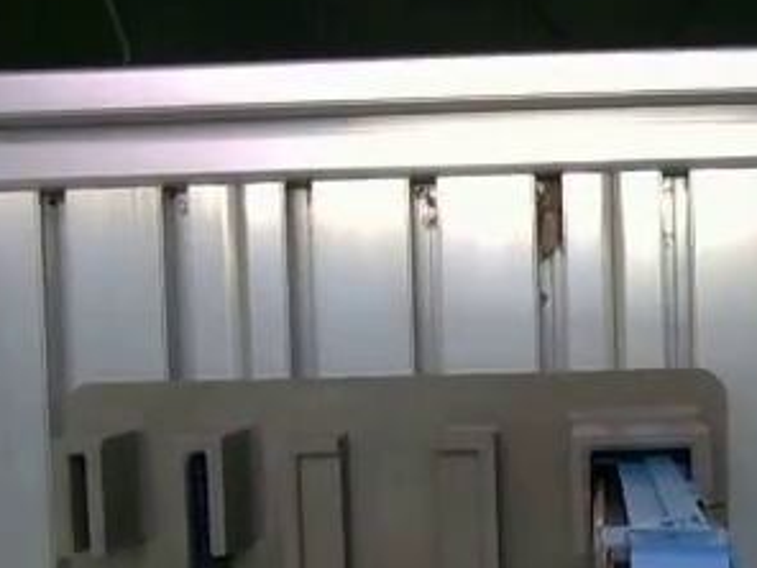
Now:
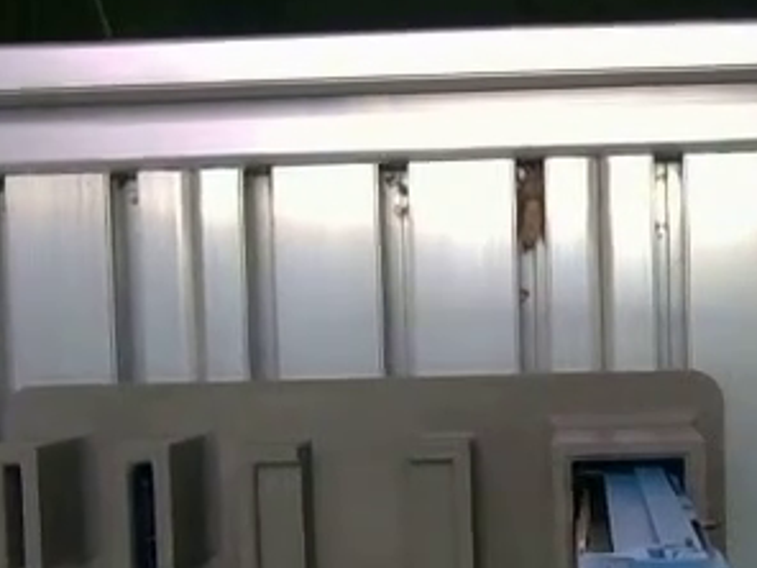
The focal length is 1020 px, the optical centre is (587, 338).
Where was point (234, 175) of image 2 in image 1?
[276, 188]
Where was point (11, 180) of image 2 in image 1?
[71, 193]
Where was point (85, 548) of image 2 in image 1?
[141, 532]
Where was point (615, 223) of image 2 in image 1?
[626, 233]
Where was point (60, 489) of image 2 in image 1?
[120, 478]
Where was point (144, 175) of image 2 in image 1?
[193, 188]
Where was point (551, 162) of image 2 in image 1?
[567, 177]
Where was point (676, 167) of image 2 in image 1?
[682, 182]
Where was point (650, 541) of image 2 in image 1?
[661, 515]
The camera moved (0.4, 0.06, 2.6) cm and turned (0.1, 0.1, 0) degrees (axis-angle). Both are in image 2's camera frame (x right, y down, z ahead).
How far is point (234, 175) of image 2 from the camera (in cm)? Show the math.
Match in image 1: (276, 188)
Lens distortion: small
Without the rotation = (276, 188) rotated by (-0.1, -0.1, 0) degrees = (274, 190)
Shift in x = 274 - 234 = 40 px
Pixels from centre = 274 - 587 = -313 px
Depth = (focal length × move right - pixels from centre × move ahead) / shift = (1020 × 0.4 - (-313) × 2.6) / 40 = (408 - (-813.8)) / 40 = 1221.8 / 40 = 30.5 cm
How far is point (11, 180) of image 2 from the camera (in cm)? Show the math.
Match in image 1: (71, 193)
Lens distortion: small
Without the rotation = (71, 193) rotated by (-0.1, -0.1, 0) degrees = (69, 195)
Shift in x = 69 - 11 = 58 px
Pixels from centre = 69 - 587 = -518 px
Depth = (focal length × move right - pixels from centre × move ahead) / shift = (1020 × 0.4 - (-518) × 2.6) / 58 = (408 - (-1346.8)) / 58 = 1754.8 / 58 = 30.3 cm
